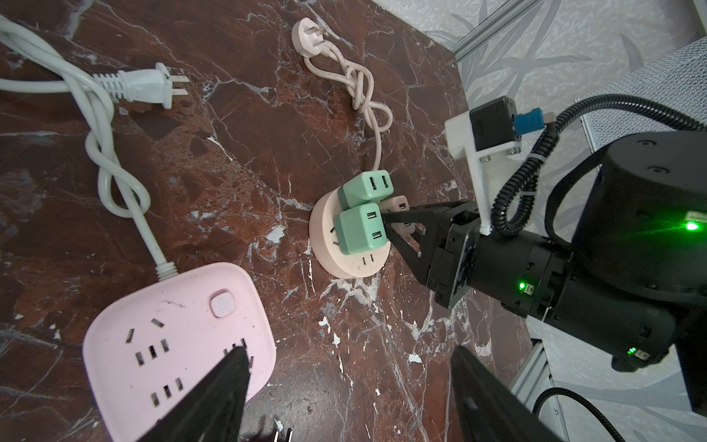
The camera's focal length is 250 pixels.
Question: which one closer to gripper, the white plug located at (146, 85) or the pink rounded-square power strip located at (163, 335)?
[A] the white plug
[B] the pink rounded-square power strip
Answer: [B] the pink rounded-square power strip

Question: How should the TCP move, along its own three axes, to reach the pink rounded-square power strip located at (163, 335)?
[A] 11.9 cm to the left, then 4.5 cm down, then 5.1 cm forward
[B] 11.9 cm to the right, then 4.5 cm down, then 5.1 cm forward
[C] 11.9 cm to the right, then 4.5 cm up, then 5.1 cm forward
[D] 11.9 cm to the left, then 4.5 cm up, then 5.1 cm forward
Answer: [A] 11.9 cm to the left, then 4.5 cm down, then 5.1 cm forward

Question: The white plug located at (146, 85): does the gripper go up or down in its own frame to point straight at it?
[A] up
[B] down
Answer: [A] up

